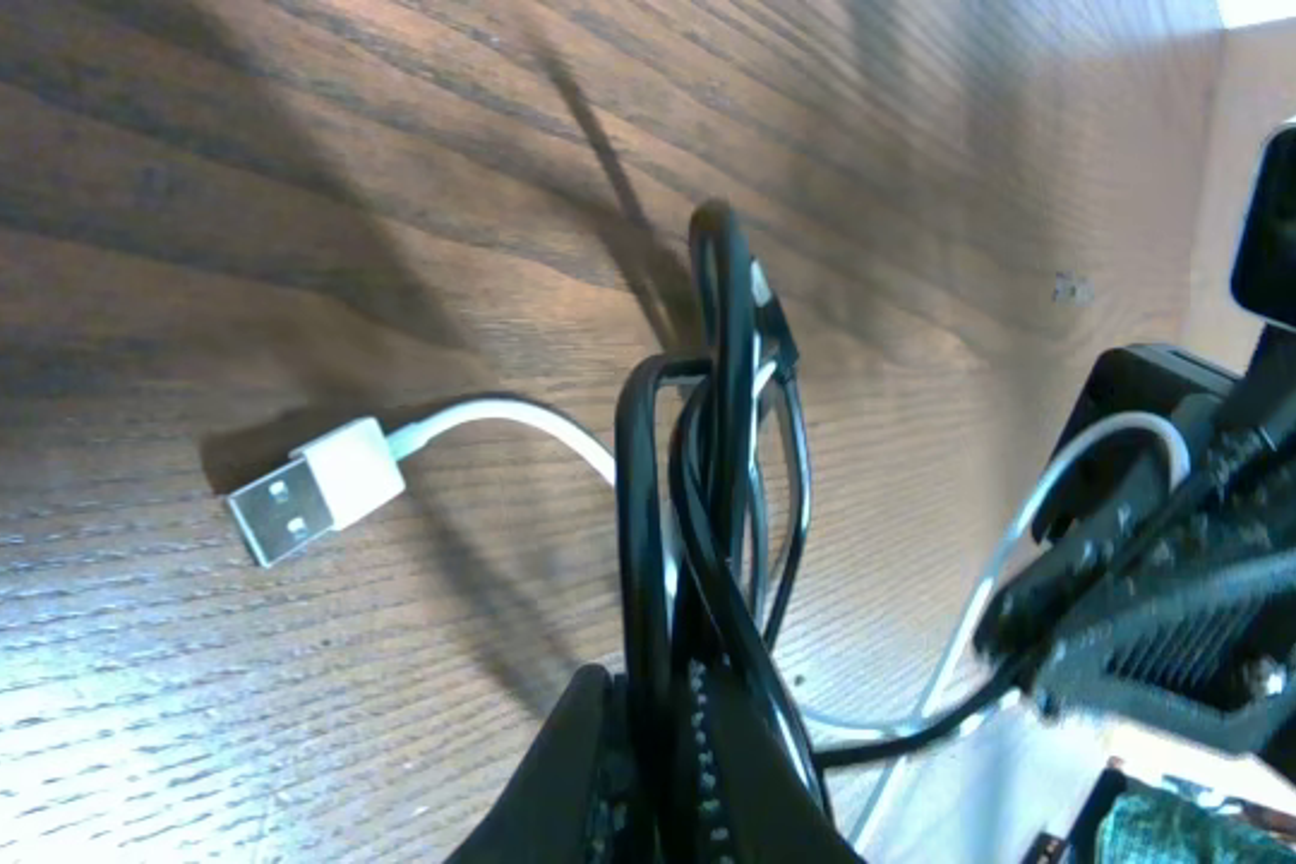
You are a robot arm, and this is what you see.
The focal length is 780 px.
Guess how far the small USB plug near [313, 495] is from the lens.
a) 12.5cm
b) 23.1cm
a) 12.5cm
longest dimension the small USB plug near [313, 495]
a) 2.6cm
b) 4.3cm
a) 2.6cm
